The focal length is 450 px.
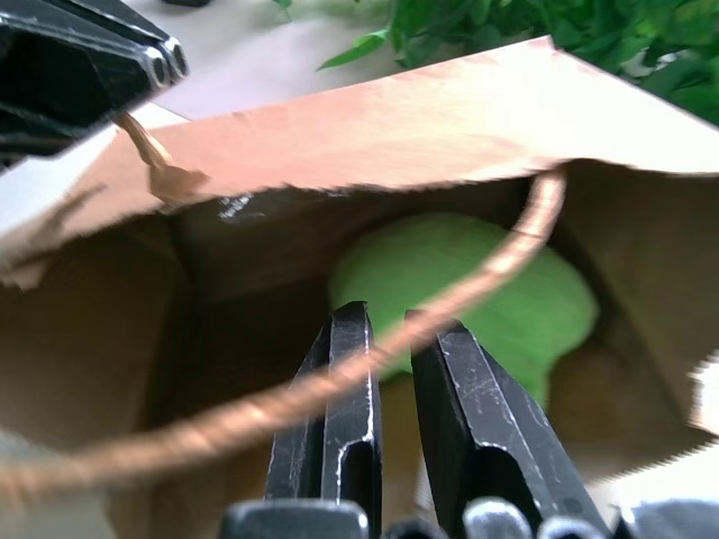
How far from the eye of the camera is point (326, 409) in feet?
0.210

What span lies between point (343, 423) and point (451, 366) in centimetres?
2.0

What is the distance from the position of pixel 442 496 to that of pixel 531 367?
0.249ft

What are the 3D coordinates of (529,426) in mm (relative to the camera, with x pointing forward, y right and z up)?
(62, 25, -22)

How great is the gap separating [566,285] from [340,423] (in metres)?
0.106

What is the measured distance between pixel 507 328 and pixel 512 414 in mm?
70

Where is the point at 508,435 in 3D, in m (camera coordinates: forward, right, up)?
(0.060, 0.021, -0.022)

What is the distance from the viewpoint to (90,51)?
0.298 feet

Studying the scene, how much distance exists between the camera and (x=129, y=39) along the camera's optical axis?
0.095 meters

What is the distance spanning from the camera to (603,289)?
0.142 metres

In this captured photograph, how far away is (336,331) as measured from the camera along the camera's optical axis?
0.265 feet

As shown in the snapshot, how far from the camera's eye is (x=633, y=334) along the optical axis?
0.132 m

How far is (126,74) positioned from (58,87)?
1.5cm

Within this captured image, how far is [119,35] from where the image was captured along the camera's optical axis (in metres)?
0.095

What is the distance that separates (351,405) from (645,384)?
107 mm

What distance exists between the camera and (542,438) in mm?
61

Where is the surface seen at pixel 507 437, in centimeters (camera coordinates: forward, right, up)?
(6.0, 2.1, -2.3)

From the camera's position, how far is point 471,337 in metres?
0.077
